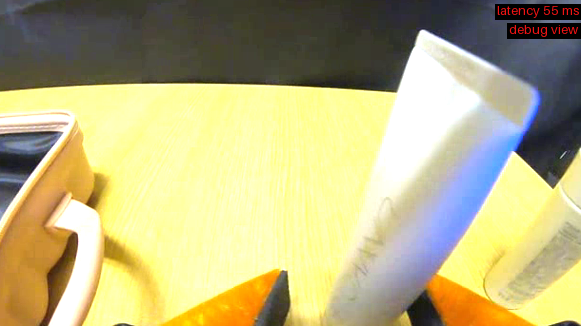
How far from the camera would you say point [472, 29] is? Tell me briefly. I'd estimate 13.6 inches.
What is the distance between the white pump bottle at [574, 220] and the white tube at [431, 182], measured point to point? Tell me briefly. Estimated: 4.1 inches.
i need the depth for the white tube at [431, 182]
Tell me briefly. Maybe 2.4 inches.
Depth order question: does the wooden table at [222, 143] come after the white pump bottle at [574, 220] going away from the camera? yes
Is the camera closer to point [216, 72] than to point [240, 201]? no
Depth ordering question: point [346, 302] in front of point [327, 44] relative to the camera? yes
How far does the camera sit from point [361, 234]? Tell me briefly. The camera is 3.5 inches from point [361, 234].
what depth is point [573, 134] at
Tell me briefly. Maybe 16.8 inches.
